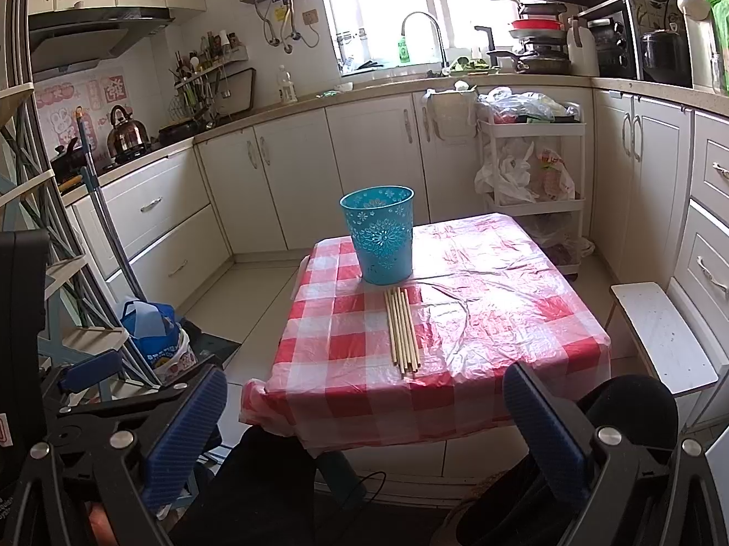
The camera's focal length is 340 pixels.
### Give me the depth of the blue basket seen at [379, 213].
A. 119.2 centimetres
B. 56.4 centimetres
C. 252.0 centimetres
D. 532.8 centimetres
B

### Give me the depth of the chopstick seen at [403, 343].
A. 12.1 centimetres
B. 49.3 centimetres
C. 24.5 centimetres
B

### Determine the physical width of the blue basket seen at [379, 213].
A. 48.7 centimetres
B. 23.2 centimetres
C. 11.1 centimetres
C

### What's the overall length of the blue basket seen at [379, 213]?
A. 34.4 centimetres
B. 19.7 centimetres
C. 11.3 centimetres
B

